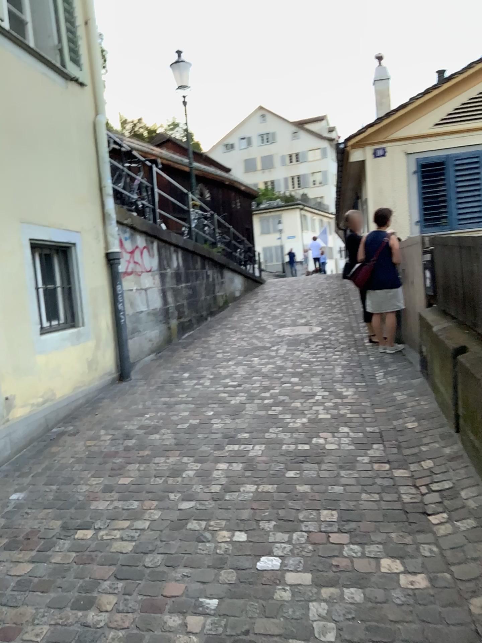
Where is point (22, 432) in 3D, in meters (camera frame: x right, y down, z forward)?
(-1.67, 0.90, 4.09)

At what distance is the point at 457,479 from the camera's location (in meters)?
2.86

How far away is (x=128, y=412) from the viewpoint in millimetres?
4730

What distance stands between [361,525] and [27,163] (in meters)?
3.78

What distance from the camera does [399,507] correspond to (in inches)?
107

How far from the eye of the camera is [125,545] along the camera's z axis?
8.43 ft

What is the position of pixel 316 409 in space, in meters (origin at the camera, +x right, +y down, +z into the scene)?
(0.63, 0.78, 4.39)

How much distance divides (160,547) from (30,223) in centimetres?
299

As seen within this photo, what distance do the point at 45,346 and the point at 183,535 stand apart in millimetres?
2431

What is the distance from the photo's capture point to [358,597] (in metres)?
2.07

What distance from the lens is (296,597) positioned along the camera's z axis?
2102 mm

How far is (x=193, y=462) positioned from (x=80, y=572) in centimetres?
122

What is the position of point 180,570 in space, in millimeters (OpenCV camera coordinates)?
(-260, 1123, 2340)

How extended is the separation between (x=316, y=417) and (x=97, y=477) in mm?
1733

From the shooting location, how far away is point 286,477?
10.5 feet

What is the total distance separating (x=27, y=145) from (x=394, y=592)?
4218mm

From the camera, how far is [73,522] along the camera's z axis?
2.83 metres

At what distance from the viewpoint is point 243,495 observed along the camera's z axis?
2998 mm
